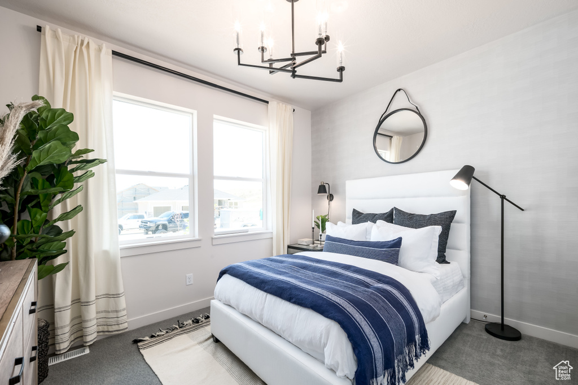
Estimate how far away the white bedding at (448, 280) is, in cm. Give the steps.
Opposite edges: (440, 264), (454, 295)
Physical size ≈ 29.6 cm
Apparent size = √((454 − 440)² + (295 − 264)²) = 34 px
Focal length ≈ 270 px
Distance = focal length × physical size ÷ apparent size = 270 × 29.6 ÷ 34 = 235.1 cm
